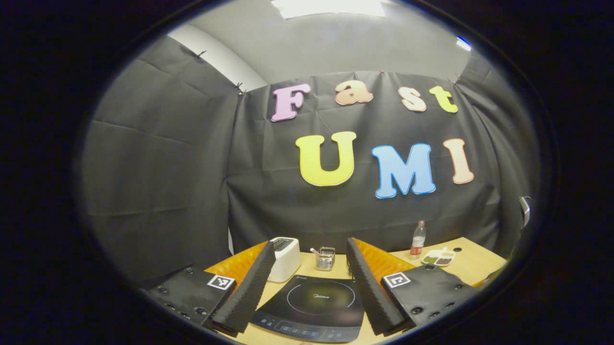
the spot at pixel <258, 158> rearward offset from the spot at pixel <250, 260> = 34.7 inches.
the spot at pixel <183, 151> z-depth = 26.7 inches.
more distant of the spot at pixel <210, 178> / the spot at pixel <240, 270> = The spot at pixel <210, 178>.
